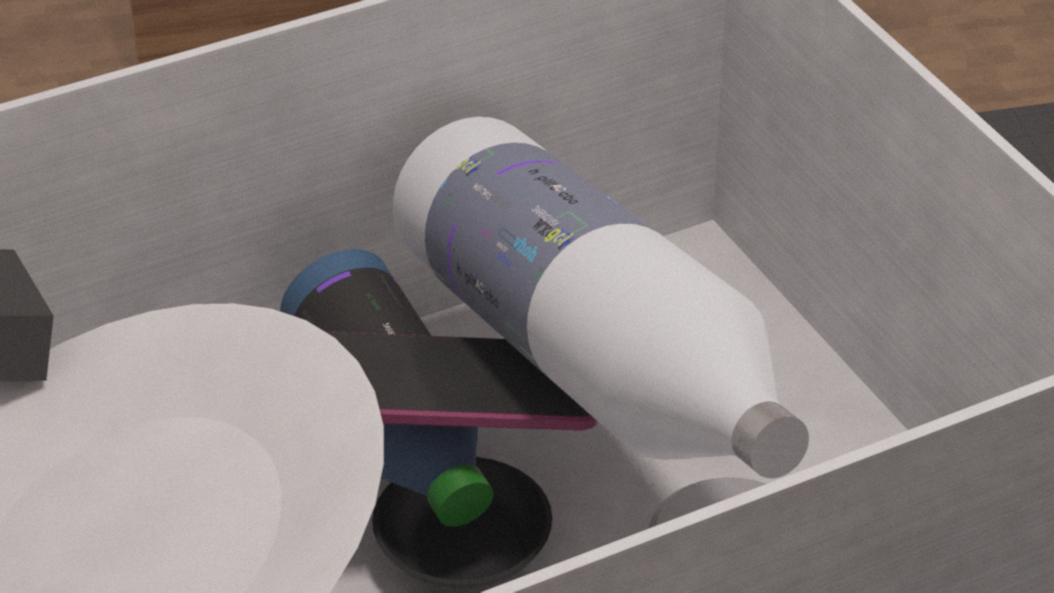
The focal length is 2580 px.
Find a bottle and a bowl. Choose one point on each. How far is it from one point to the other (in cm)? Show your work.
Bottle: at (595, 298), depth ≈ 118.6 cm
Bowl: at (471, 543), depth ≈ 131.2 cm
Gap in the image plane ≈ 13.8 cm
Depth gap = 131.2 - 118.6 = 12.6 cm
Total distance = √(gap in the image plane² + depth gap²) = √(13.8² + 12.6²) = 18.7 cm
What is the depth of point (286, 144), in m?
1.333
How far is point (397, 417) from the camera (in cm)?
124.2
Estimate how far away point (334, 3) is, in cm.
300.9
